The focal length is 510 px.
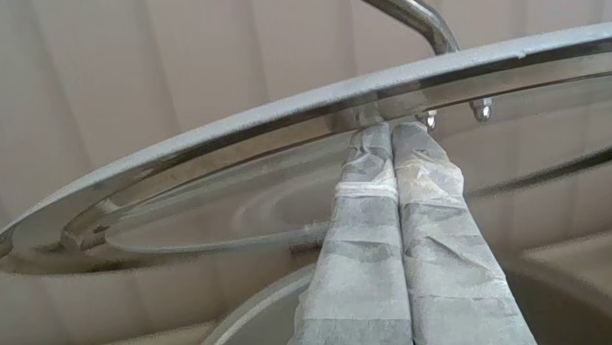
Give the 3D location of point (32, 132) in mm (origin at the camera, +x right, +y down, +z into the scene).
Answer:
(-205, -31, 403)

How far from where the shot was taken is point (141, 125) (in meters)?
0.412

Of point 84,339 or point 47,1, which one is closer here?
point 47,1

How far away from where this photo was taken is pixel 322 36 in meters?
0.395

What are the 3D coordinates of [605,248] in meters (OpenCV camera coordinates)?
(0.318, 0.081, 0.519)

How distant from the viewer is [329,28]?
0.392 m

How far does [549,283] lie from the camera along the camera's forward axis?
347mm

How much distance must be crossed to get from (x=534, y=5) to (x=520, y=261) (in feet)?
0.683

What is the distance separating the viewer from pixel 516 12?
406 mm

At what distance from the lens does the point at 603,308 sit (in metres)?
0.322

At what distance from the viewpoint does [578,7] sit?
1.343 feet

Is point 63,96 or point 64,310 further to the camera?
point 64,310

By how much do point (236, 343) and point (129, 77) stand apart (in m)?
0.209

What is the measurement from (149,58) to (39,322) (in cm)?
27.7

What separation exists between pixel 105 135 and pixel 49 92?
49 mm

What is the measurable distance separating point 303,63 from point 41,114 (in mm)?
200

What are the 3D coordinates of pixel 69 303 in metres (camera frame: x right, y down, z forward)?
(-0.215, 0.120, 0.486)

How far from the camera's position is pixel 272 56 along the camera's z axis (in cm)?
39.8

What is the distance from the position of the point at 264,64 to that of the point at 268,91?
0.072ft

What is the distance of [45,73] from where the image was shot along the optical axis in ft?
1.258
